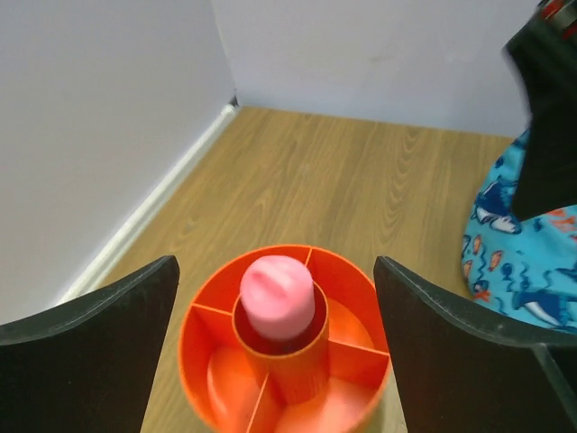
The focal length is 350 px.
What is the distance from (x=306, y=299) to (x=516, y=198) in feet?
0.520

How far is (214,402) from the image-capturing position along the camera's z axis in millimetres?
280

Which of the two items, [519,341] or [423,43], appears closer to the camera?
[519,341]

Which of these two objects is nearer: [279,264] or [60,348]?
[60,348]

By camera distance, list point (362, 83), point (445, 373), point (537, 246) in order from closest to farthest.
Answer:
point (445, 373), point (537, 246), point (362, 83)

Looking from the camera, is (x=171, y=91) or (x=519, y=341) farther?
(x=171, y=91)

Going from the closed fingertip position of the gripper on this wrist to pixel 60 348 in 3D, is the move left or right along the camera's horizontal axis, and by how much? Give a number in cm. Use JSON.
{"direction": "left", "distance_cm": 4.3}

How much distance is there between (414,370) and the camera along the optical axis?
0.103 meters

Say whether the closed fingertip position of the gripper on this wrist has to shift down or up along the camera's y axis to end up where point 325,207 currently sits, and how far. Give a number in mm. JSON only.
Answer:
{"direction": "up", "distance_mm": 35}

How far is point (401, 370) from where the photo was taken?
0.115 m

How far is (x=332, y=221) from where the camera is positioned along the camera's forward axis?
426 millimetres

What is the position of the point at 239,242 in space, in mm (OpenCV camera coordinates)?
(-62, 26, 424)

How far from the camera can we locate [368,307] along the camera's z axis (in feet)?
0.939

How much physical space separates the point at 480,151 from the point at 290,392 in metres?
0.397

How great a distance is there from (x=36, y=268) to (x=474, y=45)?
1.963ft

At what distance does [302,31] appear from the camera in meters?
0.532

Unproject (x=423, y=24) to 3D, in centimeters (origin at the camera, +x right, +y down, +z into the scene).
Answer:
(17.7, -26.2, 46.8)

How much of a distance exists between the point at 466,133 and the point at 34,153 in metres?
0.530

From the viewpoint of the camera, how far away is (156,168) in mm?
513

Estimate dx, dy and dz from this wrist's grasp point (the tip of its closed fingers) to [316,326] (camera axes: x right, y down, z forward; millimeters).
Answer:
(23, 48, 75)

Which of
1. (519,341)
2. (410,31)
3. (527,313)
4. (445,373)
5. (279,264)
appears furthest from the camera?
(410,31)

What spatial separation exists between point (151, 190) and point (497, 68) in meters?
0.511

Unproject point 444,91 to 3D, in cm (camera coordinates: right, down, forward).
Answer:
(22.8, -19.2, 52.1)

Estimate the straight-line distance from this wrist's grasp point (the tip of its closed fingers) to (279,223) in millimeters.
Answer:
286

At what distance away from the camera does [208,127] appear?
0.603m

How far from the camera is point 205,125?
1.962 feet

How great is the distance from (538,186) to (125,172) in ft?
1.470
